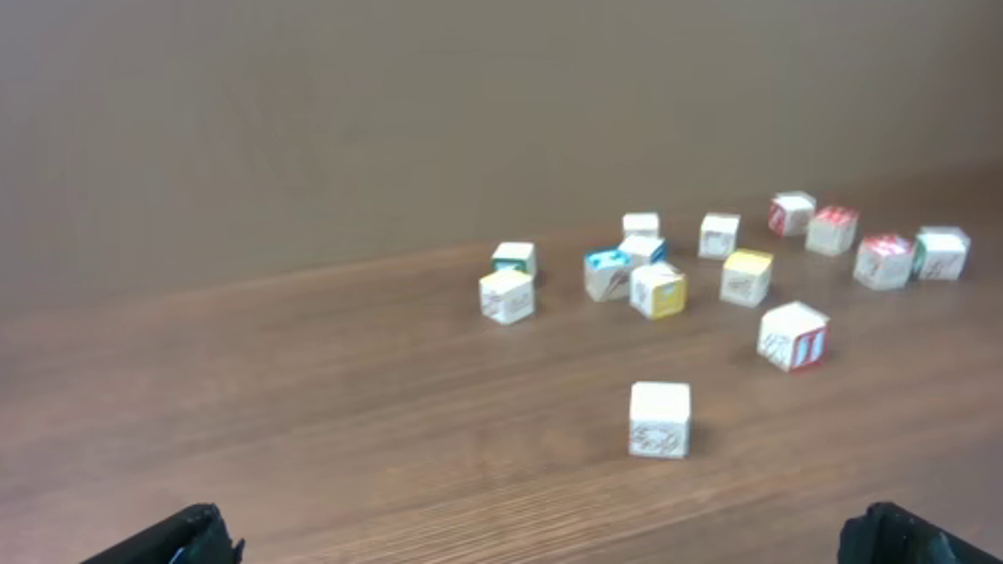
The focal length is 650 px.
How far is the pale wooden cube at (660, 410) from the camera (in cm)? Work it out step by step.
Real span ≈ 4.1 cm
Edges: (660, 384), (660, 457)
Span in pixels = 457 - 384 = 73 px
Distance from the camera = focal length × real span / span in pixels = 650 × 4.1 / 73 = 36.5 cm
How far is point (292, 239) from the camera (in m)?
0.592
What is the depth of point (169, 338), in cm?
50.7
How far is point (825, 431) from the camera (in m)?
0.372
